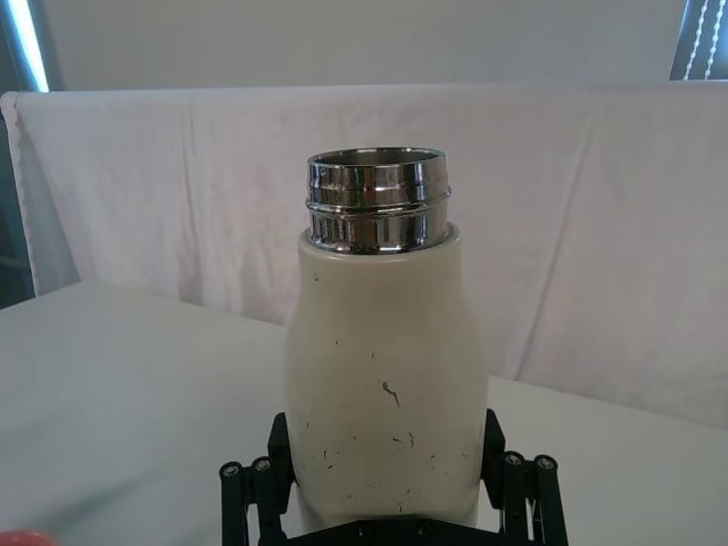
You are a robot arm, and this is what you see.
What depth would a depth sensor at the camera report for the spot at [108, 257]?
Answer: 827 mm
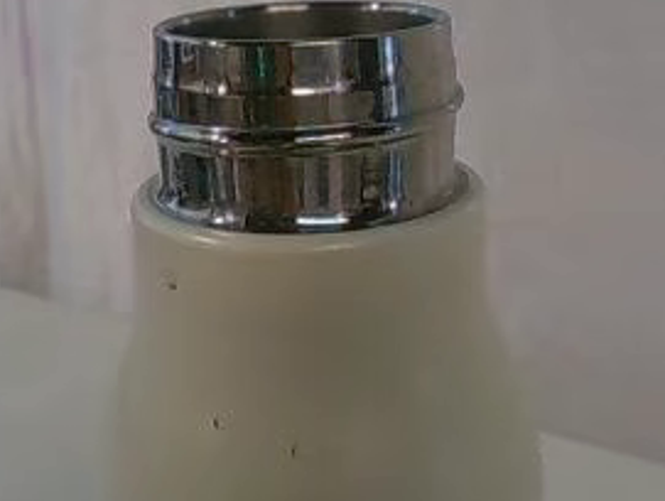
What depth would a depth sensor at the camera report for the spot at [587, 23]?
Answer: 481 mm
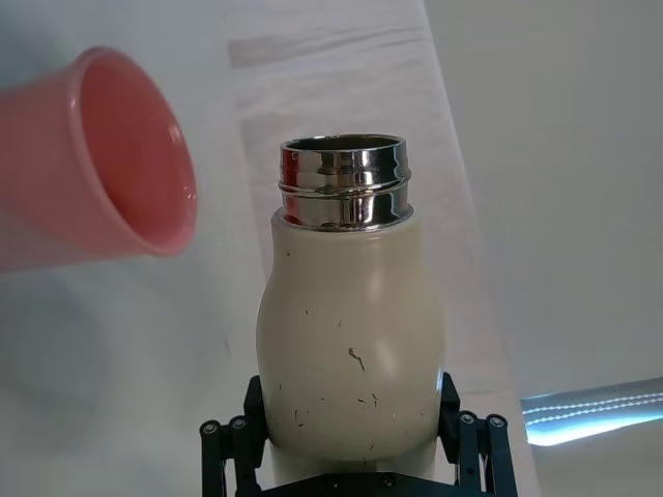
What depth would a depth sensor at the camera report for the spot at [403, 342]?
Answer: 131 mm
